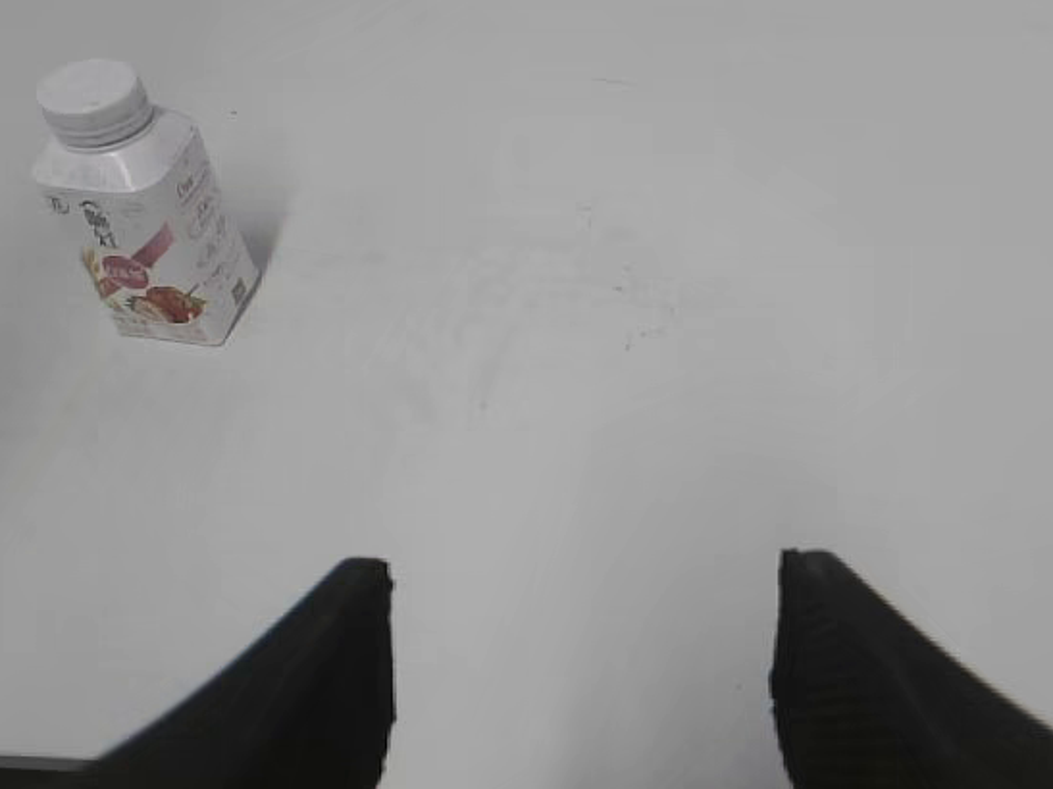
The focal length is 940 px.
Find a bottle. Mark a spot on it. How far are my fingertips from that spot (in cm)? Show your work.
Where the fingertips would meet: at (586, 625), depth ≈ 12.1 cm
Bottle: at (122, 172), depth ≈ 38.6 cm
Forward = object depth − fingertip depth = 38.6 − 12.1 = 26.5 cm
Right of the fingertips ≈ -19.0 cm
Down from the fingertips ≈ -12.9 cm
Straight-line distance = √(forward² + right² + down²) = √(26.5² + (-19.0)² + (-12.9)²) = 35.1 cm
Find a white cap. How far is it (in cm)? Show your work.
Location: (93, 101)
Opposite edges: (49, 122), (141, 82)
Size in pixels = √((141 − 49)² + (122 − 82)²) = 100 px
Real size ≈ 3.8 cm
Distance from the camera = focal length × real size ÷ size in pixels = 940 × 3.8 ÷ 100 = 35.7 cm
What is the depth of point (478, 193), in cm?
52.5
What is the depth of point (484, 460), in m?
0.418
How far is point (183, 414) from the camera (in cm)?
43.6
